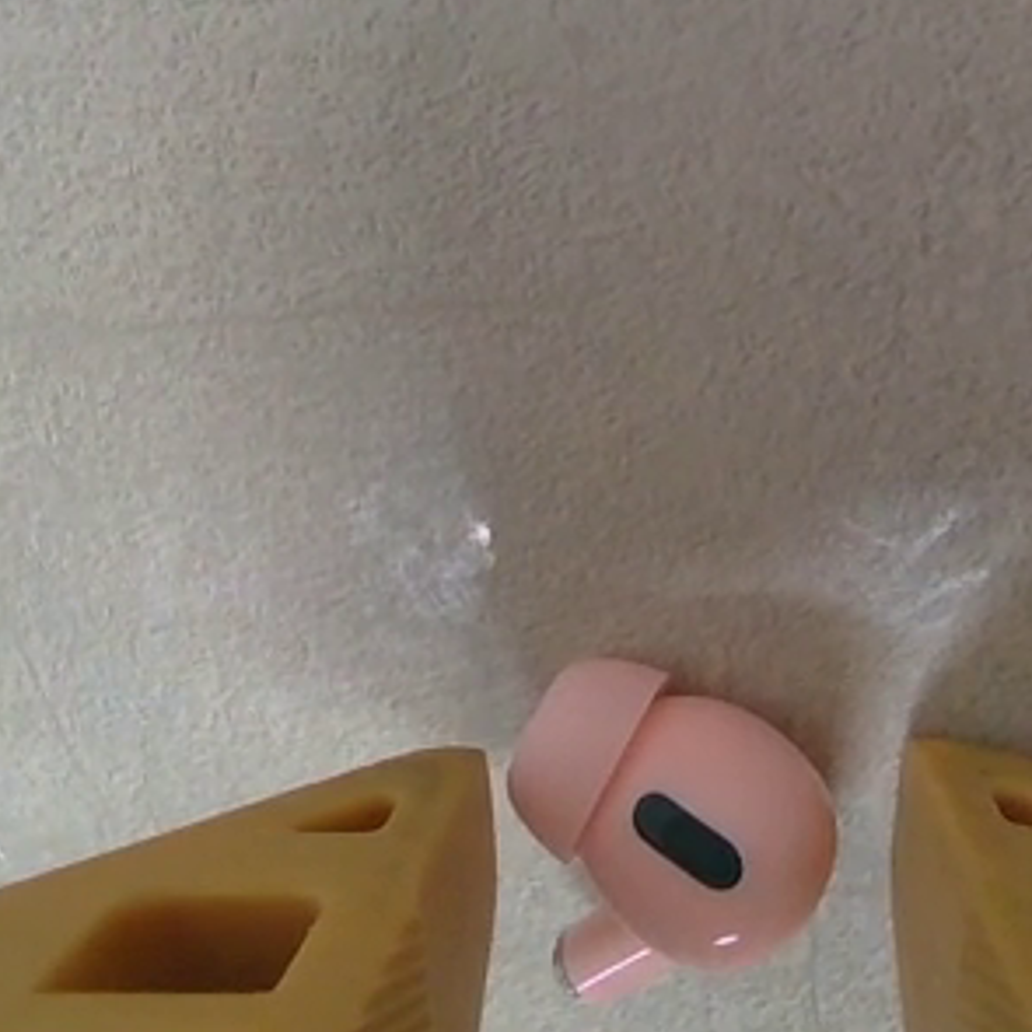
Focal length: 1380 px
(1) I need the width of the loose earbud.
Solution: About 18 mm
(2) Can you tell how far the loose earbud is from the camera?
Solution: About 83 mm
